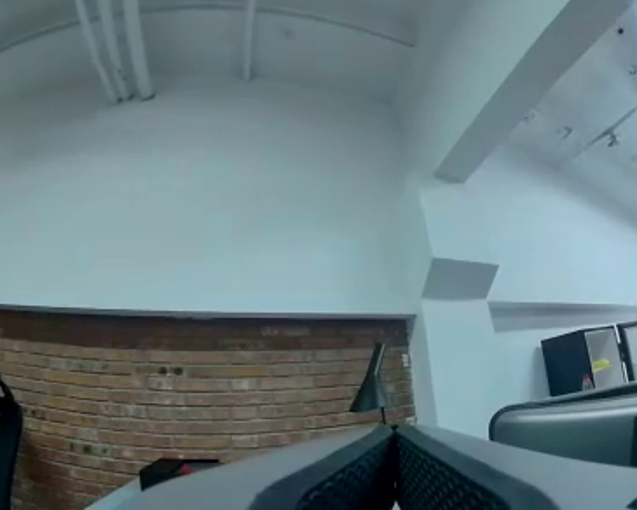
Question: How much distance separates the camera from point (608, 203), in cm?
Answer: 216.6

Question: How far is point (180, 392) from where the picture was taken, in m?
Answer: 1.027

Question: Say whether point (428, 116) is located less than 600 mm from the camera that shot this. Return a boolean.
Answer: false

